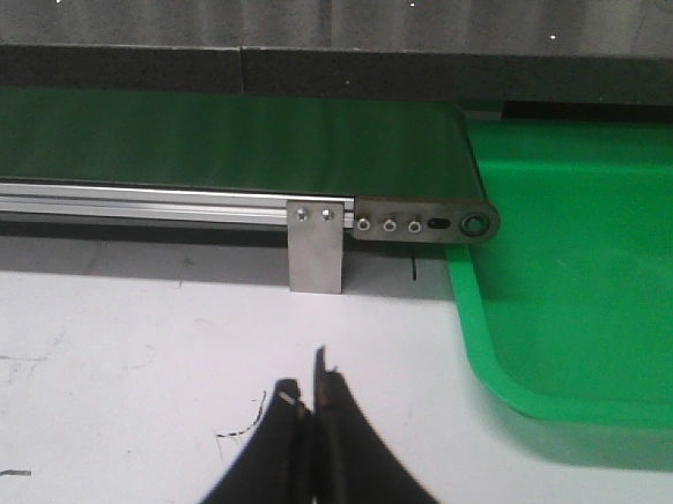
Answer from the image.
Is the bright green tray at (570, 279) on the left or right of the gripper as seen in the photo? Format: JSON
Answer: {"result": "right"}
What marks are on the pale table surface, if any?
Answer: It has scattered dark scuffs and scratches, including a jagged black mark near the gripper.
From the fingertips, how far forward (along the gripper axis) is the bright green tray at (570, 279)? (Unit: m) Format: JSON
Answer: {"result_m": 0.246}
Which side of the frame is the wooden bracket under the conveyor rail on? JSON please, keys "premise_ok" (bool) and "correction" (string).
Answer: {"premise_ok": false, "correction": "The bracket is silvery metal, not wood, and it sits near the middle of the frame."}
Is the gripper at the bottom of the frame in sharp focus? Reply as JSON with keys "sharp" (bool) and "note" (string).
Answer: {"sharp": false, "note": "The dark gripper looks soft and blurry."}
